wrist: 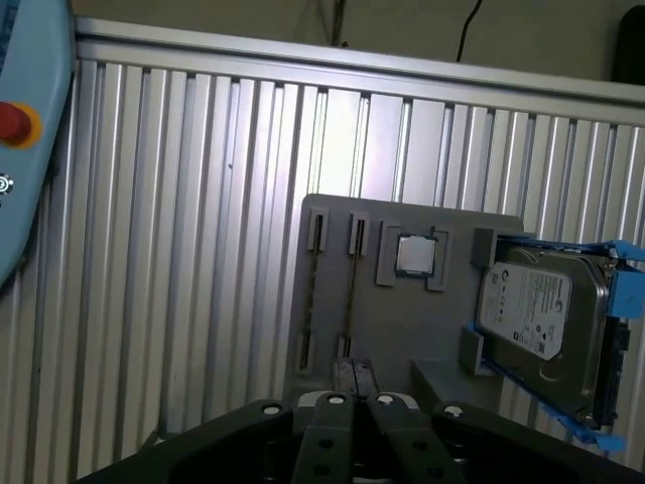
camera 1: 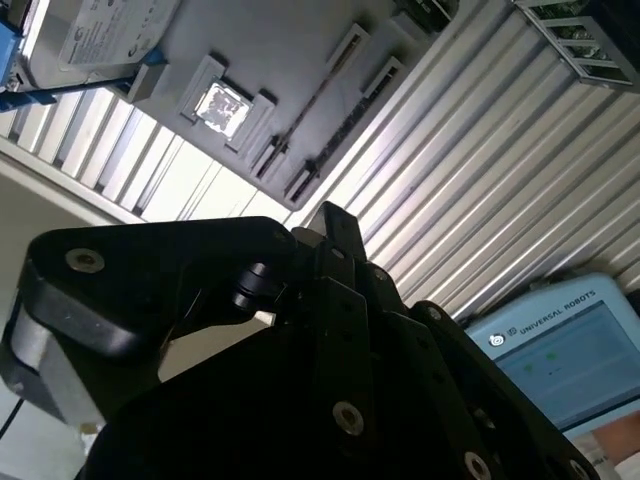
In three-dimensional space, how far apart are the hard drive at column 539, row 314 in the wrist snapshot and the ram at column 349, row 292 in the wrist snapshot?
15 centimetres
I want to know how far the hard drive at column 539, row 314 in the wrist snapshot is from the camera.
28 centimetres
